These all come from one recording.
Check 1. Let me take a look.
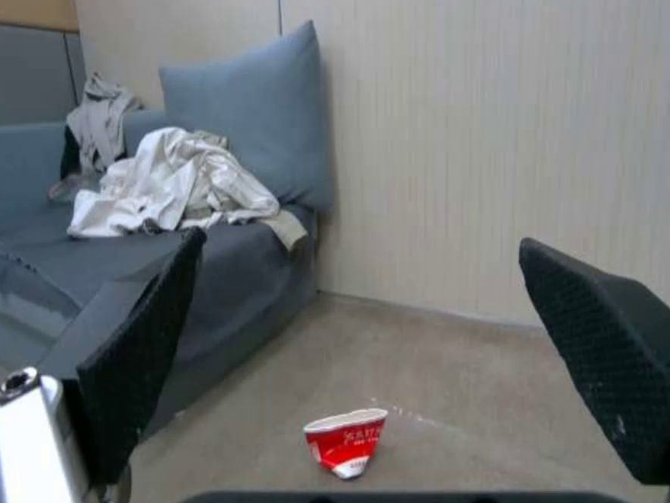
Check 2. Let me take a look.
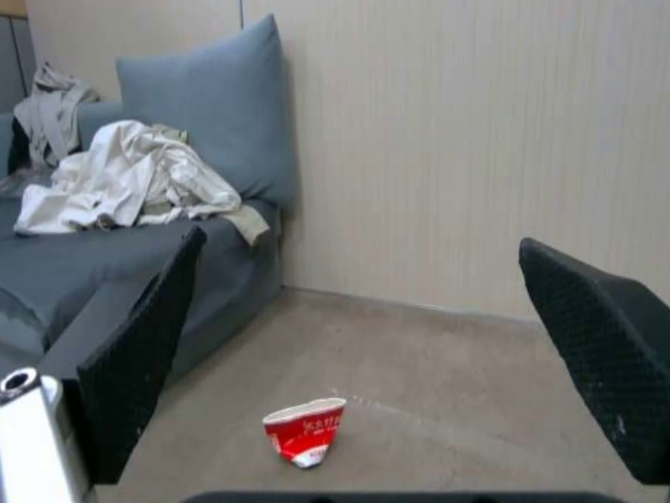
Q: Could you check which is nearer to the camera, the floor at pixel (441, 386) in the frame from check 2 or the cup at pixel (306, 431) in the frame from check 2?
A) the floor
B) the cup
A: B
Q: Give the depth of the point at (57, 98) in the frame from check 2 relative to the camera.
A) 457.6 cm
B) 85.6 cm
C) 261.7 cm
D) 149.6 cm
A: D
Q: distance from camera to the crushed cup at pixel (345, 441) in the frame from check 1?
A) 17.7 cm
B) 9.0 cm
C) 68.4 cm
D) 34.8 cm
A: C
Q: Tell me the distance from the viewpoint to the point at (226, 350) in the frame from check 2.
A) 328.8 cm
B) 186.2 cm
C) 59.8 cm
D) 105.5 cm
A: D
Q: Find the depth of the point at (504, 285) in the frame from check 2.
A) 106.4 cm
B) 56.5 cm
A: A
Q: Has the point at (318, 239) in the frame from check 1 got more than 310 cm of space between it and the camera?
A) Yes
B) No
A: B
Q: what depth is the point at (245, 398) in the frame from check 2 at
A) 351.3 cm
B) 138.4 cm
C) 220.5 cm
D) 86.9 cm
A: D
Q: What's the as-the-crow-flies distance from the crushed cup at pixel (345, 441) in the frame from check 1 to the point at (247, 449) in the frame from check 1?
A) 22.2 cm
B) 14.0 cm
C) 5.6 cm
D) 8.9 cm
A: A
